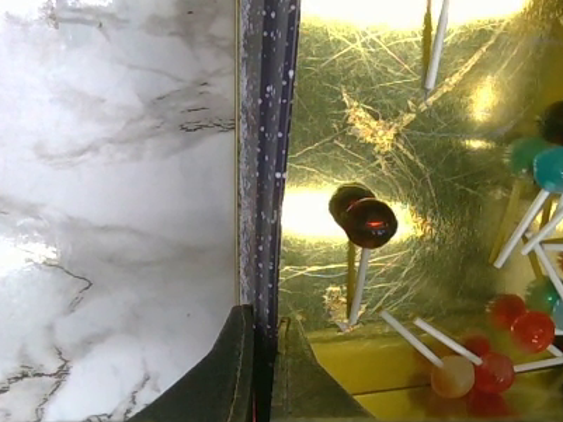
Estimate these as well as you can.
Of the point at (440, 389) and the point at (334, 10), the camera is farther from the point at (440, 389).
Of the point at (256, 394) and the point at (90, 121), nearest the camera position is the point at (256, 394).
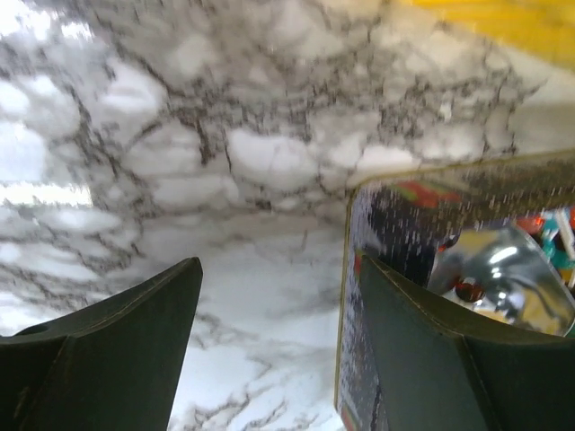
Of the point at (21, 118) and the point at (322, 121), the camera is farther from the point at (322, 121).
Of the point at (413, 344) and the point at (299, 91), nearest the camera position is the point at (413, 344).
